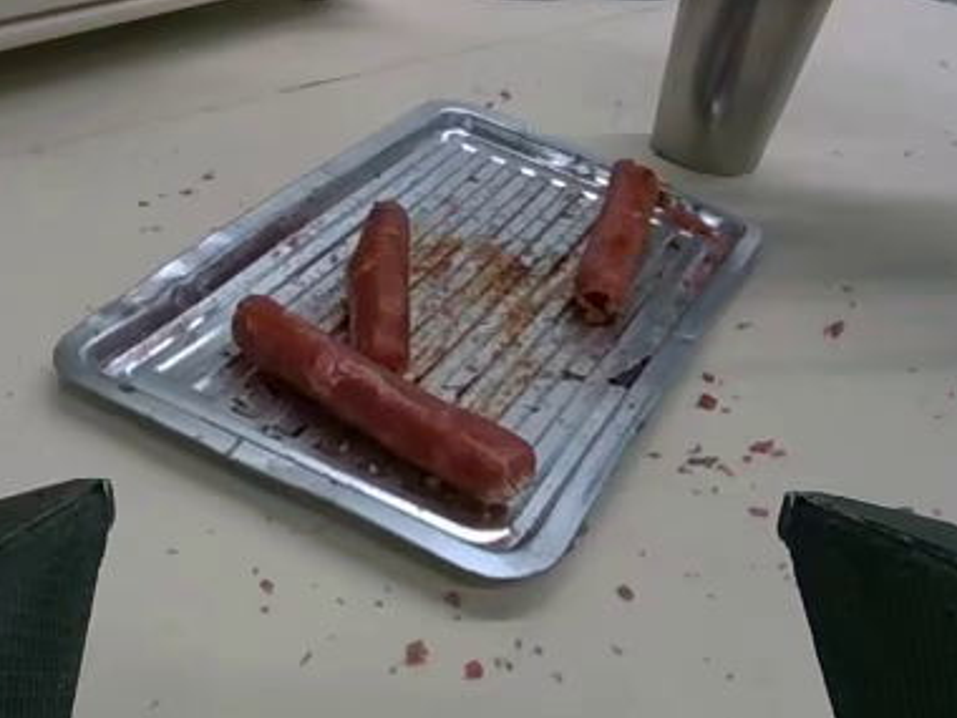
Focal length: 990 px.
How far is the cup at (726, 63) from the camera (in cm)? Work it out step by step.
Physical size ≈ 5.4 cm
Edges: (668, 49), (795, 80)
Apparent size = √((795 − 668)² + (80 − 49)²) = 131 px
Distance from the camera = focal length × physical size ÷ apparent size = 990 × 5.4 ÷ 131 = 40.8 cm
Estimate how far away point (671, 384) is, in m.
0.29
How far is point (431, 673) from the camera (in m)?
0.20
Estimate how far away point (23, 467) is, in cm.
23.9
